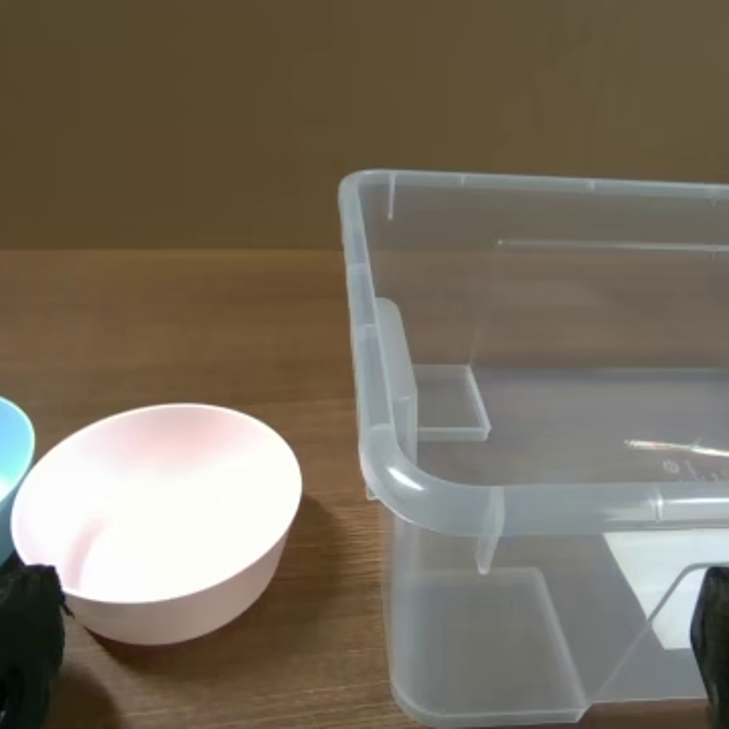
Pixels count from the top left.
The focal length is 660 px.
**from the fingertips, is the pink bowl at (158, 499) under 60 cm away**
yes

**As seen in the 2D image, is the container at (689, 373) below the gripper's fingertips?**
no

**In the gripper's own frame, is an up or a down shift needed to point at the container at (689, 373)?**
down

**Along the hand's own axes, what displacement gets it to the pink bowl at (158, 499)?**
left by 11.2 cm, down by 13.3 cm, forward by 19.6 cm

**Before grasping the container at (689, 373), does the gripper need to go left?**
no

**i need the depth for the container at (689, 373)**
about 46.2 cm

